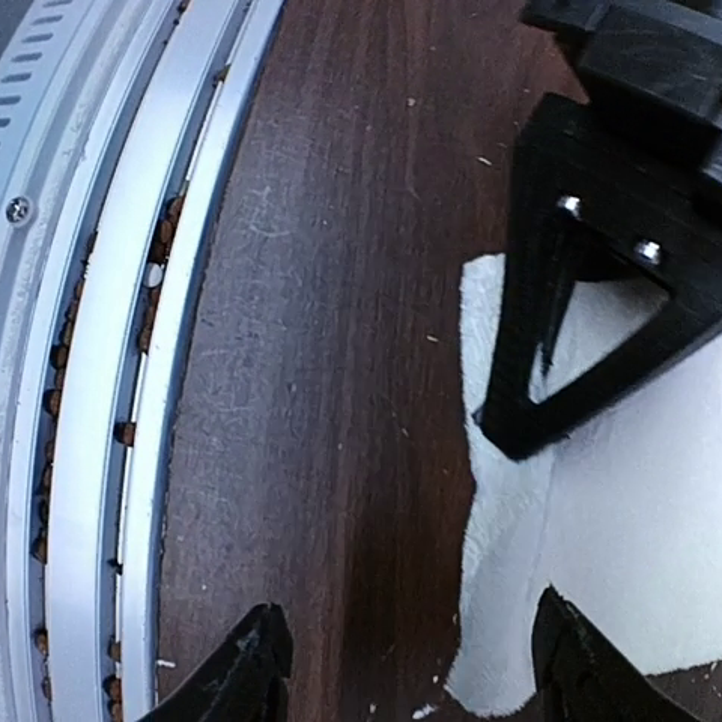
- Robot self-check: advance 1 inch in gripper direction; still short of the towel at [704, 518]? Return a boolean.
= true
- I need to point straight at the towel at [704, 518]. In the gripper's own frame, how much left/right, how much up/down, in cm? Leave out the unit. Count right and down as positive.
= 10.1, 2.3
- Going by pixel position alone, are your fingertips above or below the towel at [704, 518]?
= below
